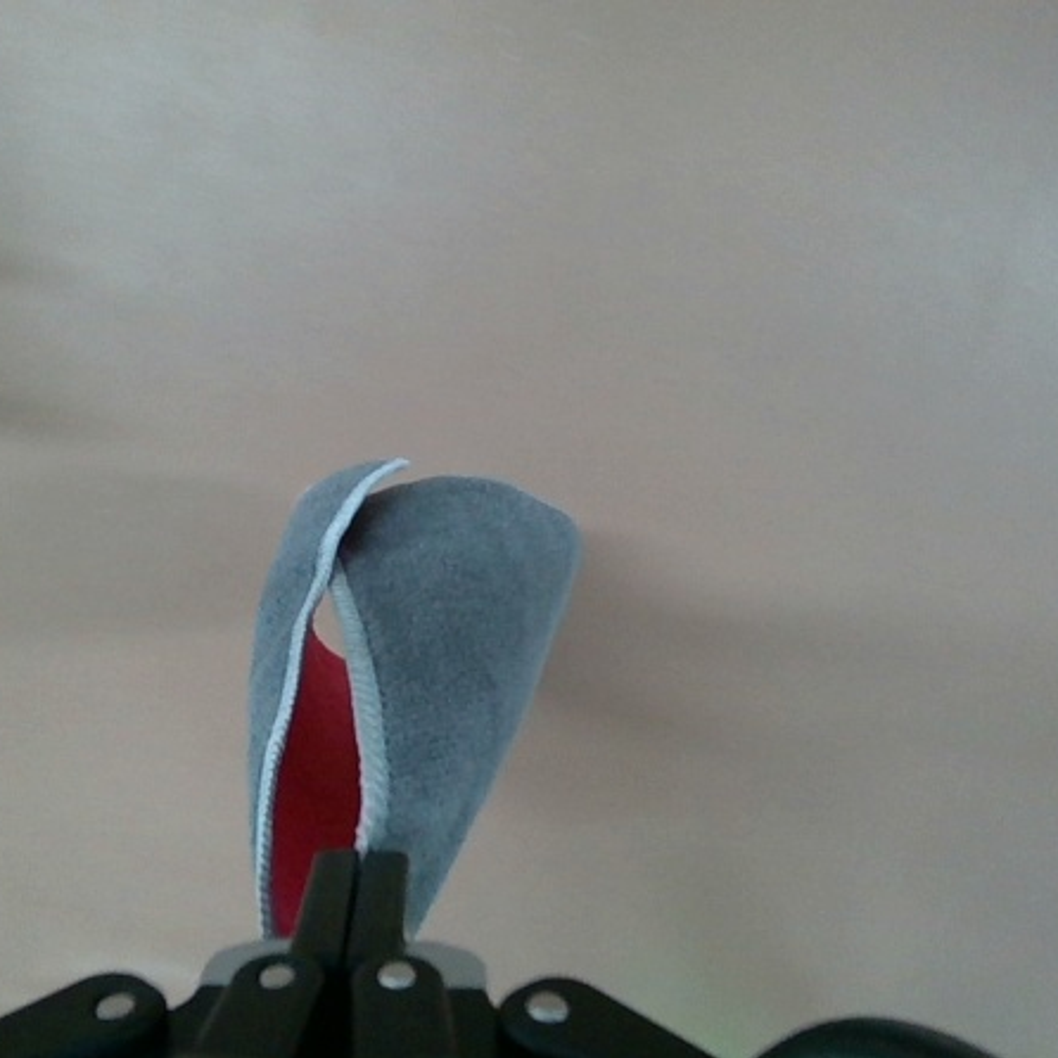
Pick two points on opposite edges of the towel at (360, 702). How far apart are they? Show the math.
Real size ≈ 5.6 cm
Opposite edges: (251, 662), (507, 756)
Apparent size = sqrt((507 - 251)^2 + (756 - 662)^2) = 273 px
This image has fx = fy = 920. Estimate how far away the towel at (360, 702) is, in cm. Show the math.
Depth = focal length * real size / apparent size = 920 * 5.6 / 273 = 18.9 cm
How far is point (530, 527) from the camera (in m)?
0.21
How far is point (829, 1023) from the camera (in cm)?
63.6
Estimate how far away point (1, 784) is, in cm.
59.3
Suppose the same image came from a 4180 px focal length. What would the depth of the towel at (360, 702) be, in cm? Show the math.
Depth = focal length * real size / apparent size = 4180 * 5.6 / 273 = 85.7 cm
